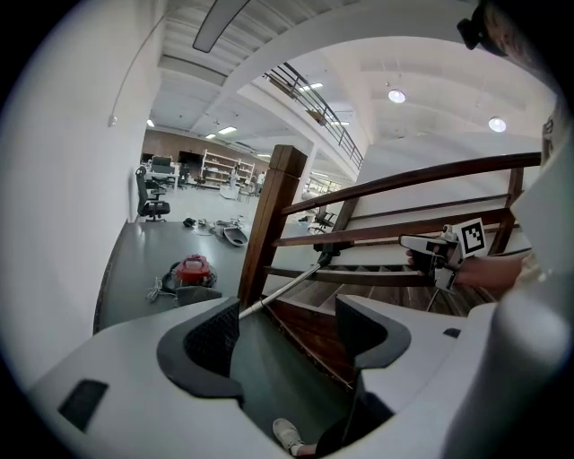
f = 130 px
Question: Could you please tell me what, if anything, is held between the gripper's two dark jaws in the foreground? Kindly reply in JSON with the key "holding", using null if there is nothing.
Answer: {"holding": null}

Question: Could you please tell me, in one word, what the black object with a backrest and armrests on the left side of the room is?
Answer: Chair

Question: Let me know whether point (390, 242) is farther from the camera than 2 m. True or false?
Answer: false

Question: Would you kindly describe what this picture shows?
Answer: A wide-angle view past a gripper's two dark-padded jaws shows a wooden staircase railing, a bright open office with white walls, a red object on the floor, and a person's arm at the right near a device with a black-and-white square marker.

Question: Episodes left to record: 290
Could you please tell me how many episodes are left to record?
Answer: There are 290 episodes left to record.

